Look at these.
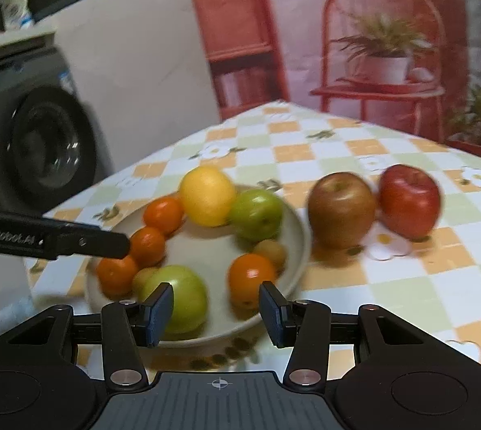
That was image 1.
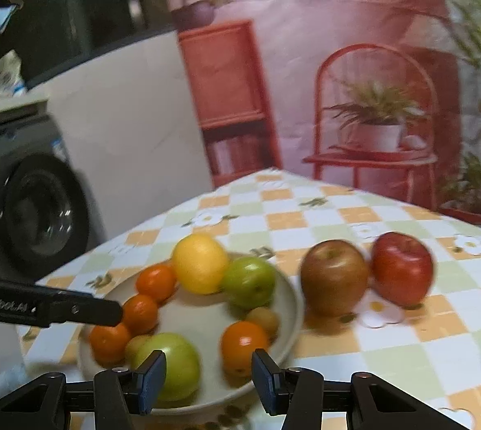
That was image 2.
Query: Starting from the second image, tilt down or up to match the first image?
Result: down
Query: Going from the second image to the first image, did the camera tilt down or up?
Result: down
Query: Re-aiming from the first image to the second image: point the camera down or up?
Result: up
